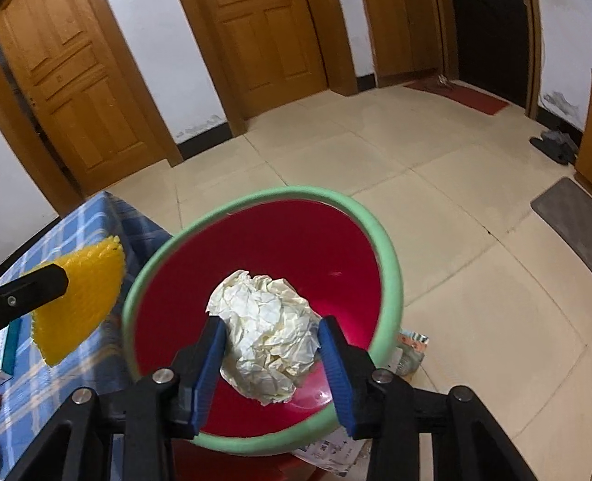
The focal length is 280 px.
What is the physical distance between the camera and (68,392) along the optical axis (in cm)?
14.4

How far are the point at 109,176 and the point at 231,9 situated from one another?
1.450 meters

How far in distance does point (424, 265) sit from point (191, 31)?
5.281 feet

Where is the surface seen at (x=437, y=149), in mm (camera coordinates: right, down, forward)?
(693, -444, 1204)

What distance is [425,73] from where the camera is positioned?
6.282ft

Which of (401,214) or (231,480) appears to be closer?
(231,480)

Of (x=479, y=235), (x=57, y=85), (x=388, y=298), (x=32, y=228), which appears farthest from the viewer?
(x=32, y=228)

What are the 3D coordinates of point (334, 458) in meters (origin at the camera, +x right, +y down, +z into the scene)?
(0.058, 0.282, 0.288)

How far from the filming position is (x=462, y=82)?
6.029ft

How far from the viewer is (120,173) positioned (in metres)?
1.723

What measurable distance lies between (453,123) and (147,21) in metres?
1.788

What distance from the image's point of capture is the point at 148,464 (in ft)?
0.130

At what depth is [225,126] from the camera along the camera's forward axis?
1637 mm

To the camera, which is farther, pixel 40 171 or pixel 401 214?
pixel 40 171

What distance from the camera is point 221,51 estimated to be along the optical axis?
1463 millimetres

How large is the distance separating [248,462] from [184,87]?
171.2cm

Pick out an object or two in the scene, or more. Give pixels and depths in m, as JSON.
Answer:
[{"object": "crumpled paper ball", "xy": [268, 337], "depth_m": 0.110}, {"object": "red basin", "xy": [388, 254], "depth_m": 0.187}]

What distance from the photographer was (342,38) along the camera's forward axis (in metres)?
1.552
